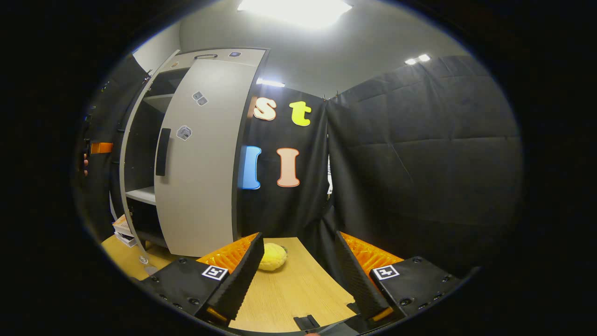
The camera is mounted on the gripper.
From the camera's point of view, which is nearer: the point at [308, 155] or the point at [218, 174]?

the point at [218, 174]

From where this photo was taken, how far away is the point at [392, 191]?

608 millimeters

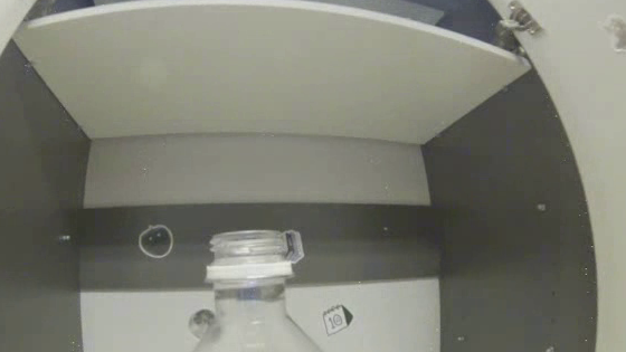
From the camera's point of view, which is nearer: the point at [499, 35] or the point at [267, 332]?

the point at [267, 332]

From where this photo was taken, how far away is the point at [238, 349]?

93 millimeters

